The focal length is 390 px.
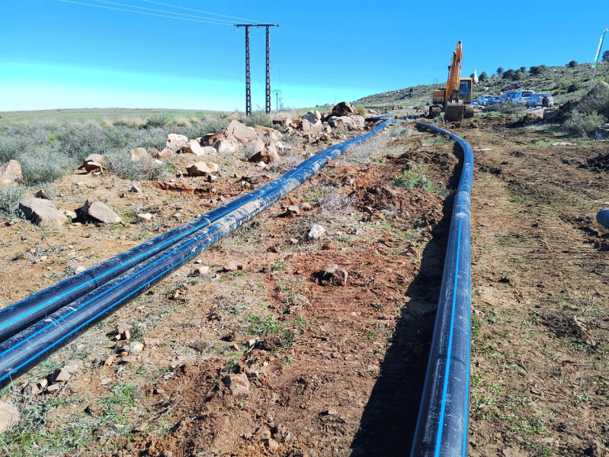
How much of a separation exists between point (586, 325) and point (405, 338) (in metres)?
1.62

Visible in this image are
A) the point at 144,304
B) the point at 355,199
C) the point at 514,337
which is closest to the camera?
the point at 514,337

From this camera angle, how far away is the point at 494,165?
1065 cm

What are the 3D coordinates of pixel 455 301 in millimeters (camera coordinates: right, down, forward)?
(1214, 588, 3136)

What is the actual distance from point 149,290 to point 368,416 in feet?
8.73

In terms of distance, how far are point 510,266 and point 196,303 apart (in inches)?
145

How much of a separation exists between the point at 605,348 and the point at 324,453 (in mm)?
2473

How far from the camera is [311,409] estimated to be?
8.55 feet

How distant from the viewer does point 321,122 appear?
2352 centimetres

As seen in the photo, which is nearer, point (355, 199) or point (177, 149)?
point (355, 199)

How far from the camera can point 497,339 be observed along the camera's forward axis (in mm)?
3312

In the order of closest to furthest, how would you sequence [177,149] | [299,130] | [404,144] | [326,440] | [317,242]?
[326,440], [317,242], [177,149], [404,144], [299,130]

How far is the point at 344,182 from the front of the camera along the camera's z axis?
26.9ft

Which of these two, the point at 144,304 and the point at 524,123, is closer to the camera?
the point at 144,304

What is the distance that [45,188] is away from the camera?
7046mm

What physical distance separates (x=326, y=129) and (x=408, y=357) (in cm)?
1753

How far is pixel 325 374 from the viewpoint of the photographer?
9.59 feet

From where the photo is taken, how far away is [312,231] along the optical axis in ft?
18.2

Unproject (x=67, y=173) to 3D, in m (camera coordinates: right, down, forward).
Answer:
(-5.11, -1.18, 8.39)

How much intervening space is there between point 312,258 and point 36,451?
3.29m

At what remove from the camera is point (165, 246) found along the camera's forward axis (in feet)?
14.5

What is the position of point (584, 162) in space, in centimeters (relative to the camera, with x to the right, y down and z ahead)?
(742, -176, 1035)

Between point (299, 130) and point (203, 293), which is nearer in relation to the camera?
point (203, 293)
